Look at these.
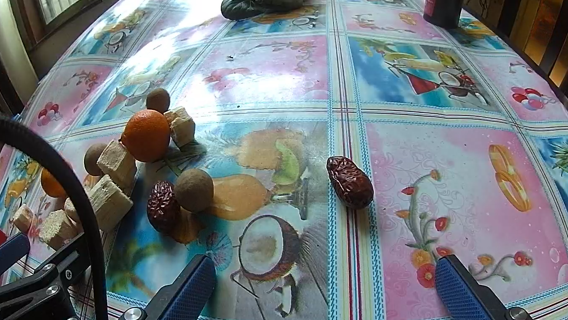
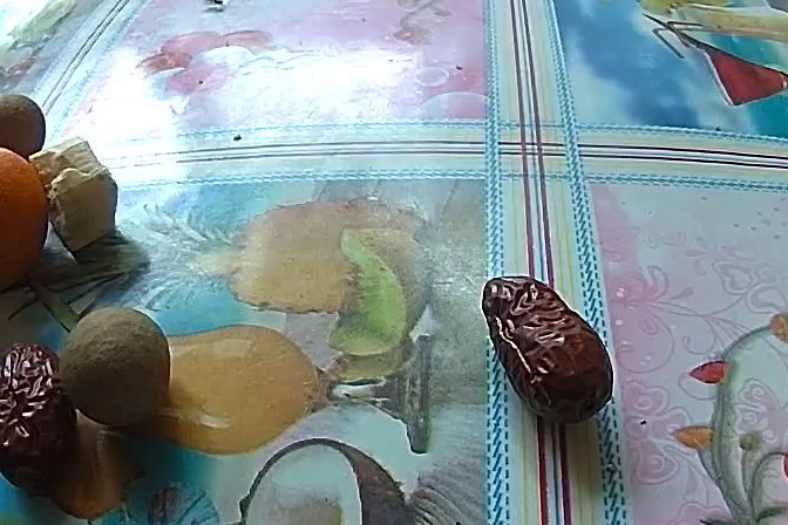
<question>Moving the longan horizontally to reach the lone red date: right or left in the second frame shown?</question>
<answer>right</answer>
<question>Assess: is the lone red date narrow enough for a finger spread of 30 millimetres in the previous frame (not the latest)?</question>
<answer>yep</answer>
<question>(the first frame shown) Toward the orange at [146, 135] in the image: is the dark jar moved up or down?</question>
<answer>down</answer>
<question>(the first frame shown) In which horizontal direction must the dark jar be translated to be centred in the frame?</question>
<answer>left</answer>
